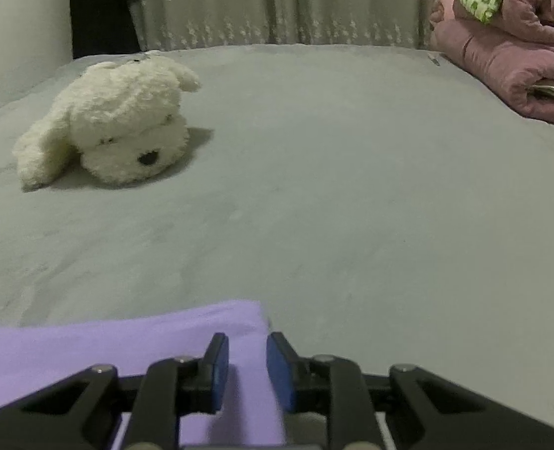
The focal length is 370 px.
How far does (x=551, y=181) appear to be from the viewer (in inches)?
13.34

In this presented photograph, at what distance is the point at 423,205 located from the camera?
29.6 cm

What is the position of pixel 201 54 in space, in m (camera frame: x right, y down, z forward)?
(-0.239, -0.563, 1.109)

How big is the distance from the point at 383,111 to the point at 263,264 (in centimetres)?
37.0

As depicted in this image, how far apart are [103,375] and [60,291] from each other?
7.07 inches

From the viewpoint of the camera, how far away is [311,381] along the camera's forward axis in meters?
0.093

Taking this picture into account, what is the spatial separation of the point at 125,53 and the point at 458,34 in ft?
6.938

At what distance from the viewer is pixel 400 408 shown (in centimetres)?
7.6

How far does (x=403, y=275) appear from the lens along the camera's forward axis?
229 millimetres

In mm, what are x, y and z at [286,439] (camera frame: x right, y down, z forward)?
(5, 91, 139)

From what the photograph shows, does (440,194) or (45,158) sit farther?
(45,158)

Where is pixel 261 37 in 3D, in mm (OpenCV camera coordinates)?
(-79, -1160, 2079)

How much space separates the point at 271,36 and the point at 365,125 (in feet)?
6.292

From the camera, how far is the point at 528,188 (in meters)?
0.323

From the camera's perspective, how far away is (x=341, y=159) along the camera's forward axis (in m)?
0.371

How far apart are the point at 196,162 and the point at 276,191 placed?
4.25 inches

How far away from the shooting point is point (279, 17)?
6.475 feet

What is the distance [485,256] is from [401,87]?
49.9 centimetres

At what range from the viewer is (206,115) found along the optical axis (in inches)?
20.29

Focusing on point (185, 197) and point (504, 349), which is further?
point (185, 197)

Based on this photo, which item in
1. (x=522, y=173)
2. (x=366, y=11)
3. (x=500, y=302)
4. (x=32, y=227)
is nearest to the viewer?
(x=500, y=302)

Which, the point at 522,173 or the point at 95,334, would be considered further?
the point at 522,173

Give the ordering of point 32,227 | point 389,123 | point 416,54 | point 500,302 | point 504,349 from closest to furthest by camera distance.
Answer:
point 504,349, point 500,302, point 32,227, point 389,123, point 416,54
